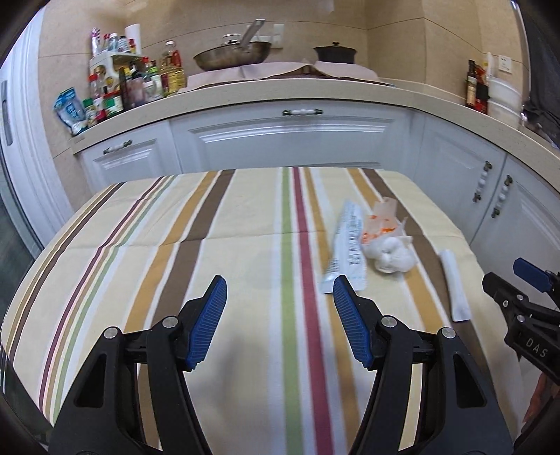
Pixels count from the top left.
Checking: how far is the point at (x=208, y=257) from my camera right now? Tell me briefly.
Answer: Roughly 23.3 centimetres.
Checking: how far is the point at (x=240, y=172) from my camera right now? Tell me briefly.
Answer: Roughly 41.4 centimetres.
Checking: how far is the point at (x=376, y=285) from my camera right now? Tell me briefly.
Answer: Roughly 19.2 centimetres.
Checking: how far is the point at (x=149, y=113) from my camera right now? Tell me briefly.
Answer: Roughly 47.5 centimetres.
